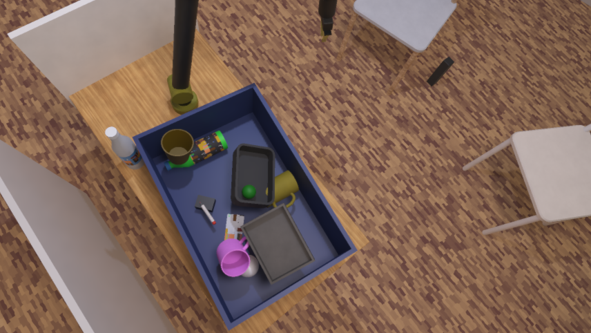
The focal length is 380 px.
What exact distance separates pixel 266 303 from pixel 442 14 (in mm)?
1754

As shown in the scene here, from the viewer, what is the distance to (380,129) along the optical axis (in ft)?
7.340

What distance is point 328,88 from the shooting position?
2291 mm

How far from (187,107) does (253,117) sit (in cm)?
22.5

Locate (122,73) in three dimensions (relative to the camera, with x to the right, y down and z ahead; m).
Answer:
(-0.614, -0.330, 1.332)

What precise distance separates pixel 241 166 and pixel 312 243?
336 millimetres

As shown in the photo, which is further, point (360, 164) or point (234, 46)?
point (234, 46)

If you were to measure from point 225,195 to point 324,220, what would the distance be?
1.097 ft

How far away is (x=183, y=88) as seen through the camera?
46.57 inches

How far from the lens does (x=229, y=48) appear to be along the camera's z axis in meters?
2.308

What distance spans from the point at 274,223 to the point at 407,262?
1.202 m

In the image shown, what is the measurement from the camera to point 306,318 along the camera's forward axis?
72.71 inches

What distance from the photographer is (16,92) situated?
2.063m

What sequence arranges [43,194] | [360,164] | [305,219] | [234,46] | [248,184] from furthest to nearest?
[234,46], [360,164], [43,194], [305,219], [248,184]

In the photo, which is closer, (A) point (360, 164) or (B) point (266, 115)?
(B) point (266, 115)

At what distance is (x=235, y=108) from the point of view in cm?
123.9

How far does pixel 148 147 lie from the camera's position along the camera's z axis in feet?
3.804

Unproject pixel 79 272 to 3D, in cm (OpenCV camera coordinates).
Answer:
(-65.8, 32.3, 113.9)

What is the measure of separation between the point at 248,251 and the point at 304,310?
837mm

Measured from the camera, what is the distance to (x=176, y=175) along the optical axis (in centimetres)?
122.9

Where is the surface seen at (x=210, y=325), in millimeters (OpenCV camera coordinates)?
(-405, 758, 1789)

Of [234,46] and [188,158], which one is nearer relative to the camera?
[188,158]

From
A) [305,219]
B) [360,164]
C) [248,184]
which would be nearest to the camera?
[248,184]
